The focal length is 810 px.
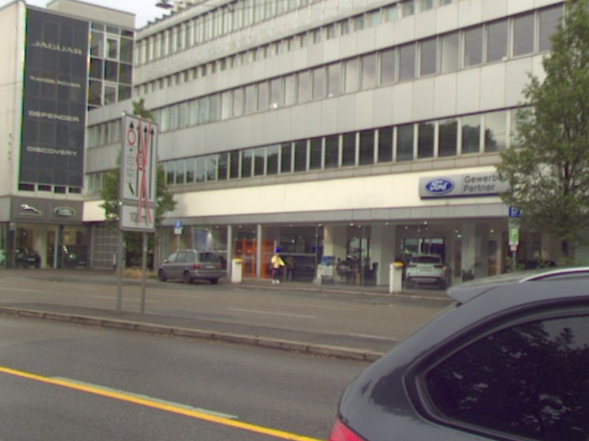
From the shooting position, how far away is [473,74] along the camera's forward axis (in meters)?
32.3

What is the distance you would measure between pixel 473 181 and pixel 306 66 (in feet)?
42.1

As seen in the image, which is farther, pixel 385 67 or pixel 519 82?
pixel 385 67

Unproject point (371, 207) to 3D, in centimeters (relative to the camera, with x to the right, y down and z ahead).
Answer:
(347, -61, 3663)

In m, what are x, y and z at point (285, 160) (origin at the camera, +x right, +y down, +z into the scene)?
(-0.51, -3.62, 50.54)

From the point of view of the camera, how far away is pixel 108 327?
14.2m

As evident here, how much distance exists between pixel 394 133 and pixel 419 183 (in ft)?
9.72

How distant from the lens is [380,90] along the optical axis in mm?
36574

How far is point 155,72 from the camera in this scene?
62883 millimetres

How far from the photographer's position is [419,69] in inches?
1379

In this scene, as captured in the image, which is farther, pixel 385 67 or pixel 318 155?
pixel 318 155

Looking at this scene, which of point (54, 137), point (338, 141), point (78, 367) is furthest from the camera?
point (54, 137)

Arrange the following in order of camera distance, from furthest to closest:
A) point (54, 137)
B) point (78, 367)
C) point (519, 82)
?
point (54, 137), point (519, 82), point (78, 367)

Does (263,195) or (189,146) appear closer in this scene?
(263,195)

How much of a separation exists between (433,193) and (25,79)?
38.2 m

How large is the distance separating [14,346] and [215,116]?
41161mm

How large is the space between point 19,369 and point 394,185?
27.2 metres

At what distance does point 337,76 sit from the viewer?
41.9 m

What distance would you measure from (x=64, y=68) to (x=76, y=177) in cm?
800

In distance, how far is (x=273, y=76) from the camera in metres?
43.4

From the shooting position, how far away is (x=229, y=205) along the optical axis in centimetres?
4611

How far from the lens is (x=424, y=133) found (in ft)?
120

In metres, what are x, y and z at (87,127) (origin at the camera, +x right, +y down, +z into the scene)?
(-15.72, -6.89, 62.85)
